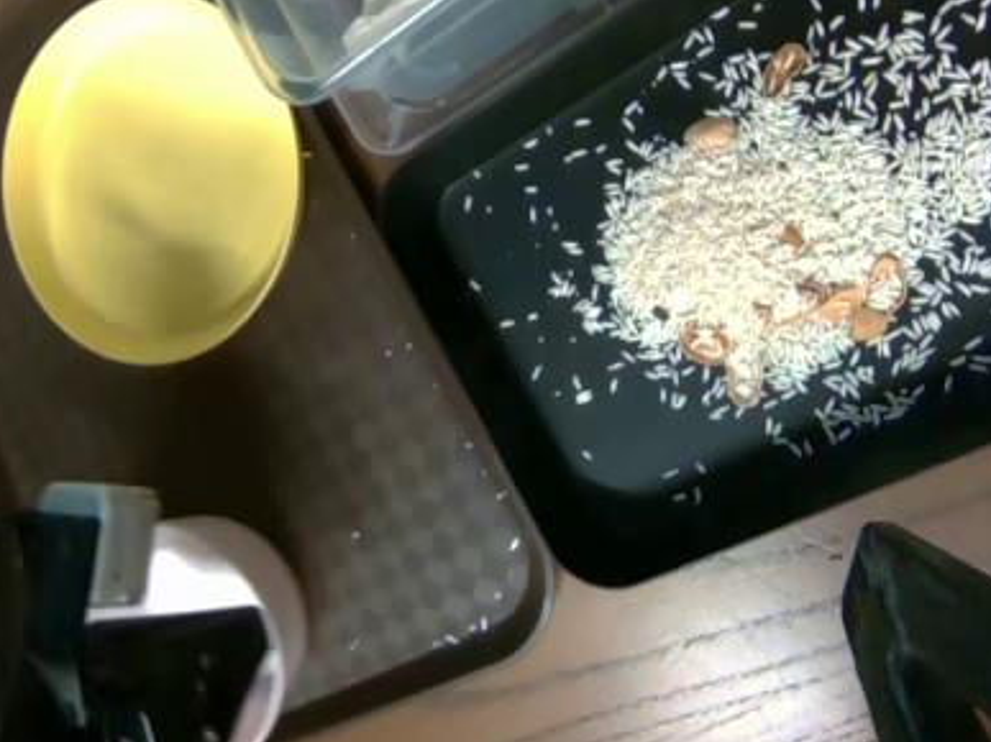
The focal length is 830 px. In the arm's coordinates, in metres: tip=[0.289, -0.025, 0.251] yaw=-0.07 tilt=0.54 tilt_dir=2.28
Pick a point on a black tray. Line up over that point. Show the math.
Black tray: at (633, 518)
Going straight down, the gripper lands at: (681, 346)
Error right in the image ≈ -0.018 m
Error up in the image ≈ -0.072 m
Image right, in the arm's axes = (cos(yaw), sin(yaw)) = (cos(-0.07), sin(-0.07)) = (0.998, -0.070)
Image up, in the arm's axes = (-sin(yaw), cos(yaw)) = (0.070, 0.998)
Move = error right · image right + error up · image up = -0.018 · (0.998, -0.070) + (-0.072) · (0.070, 0.998) = (-0.023, -0.071) m
Goal = tip + move = (0.289, -0.025) + (-0.023, -0.071) = (0.266, -0.096) m
Length of the move = √((-0.023)² + (-0.071)²) = 0.075 m
Lined up to begin with (within 0.02 m)? 0.075 ≥ 0.02, so no
